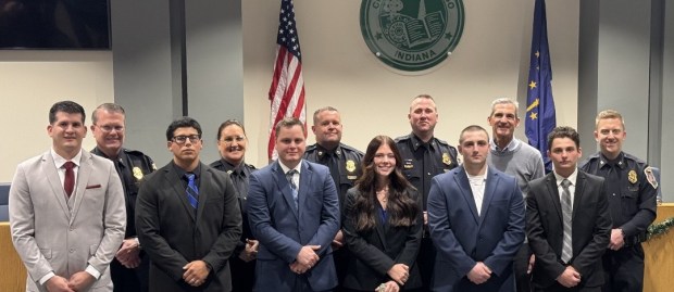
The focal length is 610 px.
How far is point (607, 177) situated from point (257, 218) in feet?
7.16

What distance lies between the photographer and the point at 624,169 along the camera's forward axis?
380 cm

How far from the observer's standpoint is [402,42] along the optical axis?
5785 millimetres

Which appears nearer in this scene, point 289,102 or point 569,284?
point 569,284

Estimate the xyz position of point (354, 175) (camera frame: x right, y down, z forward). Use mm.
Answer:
(113, 186, 3855)

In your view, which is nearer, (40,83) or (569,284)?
(569,284)

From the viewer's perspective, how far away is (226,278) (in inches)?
126

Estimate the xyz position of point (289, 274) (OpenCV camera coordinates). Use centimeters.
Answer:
(-25, 68, 325)

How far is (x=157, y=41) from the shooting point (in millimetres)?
5262

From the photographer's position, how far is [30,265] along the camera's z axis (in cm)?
295

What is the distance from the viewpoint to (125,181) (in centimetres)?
352

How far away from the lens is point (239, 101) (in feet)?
17.4

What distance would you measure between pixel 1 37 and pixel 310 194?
3.70 metres

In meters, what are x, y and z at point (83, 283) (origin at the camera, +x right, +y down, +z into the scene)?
(-1.25, 0.68, 3.00)

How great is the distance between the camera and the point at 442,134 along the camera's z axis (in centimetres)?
600

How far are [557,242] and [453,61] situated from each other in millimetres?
2875

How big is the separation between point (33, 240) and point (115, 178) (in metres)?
0.49

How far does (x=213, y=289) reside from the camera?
3.12 metres

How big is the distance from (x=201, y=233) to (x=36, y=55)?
3.35 metres

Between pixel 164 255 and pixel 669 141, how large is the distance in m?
4.67
